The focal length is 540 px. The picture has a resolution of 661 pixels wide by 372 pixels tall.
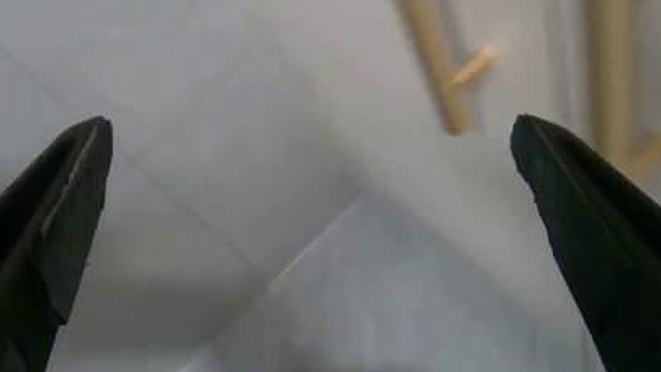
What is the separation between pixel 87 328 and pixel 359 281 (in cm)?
41.7

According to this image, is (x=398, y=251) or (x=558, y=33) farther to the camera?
(x=398, y=251)

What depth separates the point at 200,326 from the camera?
34.94 inches

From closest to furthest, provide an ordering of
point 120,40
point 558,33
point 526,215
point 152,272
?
point 558,33 < point 526,215 < point 120,40 < point 152,272

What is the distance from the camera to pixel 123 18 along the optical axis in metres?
0.52

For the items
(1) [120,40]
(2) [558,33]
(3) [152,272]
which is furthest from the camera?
(3) [152,272]

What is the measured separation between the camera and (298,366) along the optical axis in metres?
0.86

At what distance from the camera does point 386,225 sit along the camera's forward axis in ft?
3.02

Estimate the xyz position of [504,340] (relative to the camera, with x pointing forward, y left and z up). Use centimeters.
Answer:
(77.0, -23.2, -20.6)

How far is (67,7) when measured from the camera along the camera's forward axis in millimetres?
480

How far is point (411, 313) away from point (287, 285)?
0.721 ft

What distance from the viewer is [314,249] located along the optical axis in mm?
942

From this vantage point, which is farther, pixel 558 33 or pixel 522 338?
pixel 522 338

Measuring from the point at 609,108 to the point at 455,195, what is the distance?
1.005 feet

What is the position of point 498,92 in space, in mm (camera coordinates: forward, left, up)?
(270, -82, 47)

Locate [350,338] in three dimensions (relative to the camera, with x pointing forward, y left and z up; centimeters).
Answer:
(84.8, -2.8, -23.1)

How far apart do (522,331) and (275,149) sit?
41.6 centimetres

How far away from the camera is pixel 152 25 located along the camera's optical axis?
54.5 centimetres

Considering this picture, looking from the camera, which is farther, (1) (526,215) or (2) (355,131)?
(2) (355,131)

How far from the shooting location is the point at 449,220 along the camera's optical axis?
1.868 feet

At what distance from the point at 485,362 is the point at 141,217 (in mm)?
499

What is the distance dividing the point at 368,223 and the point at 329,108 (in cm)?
35.9

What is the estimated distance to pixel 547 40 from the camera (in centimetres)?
21.4
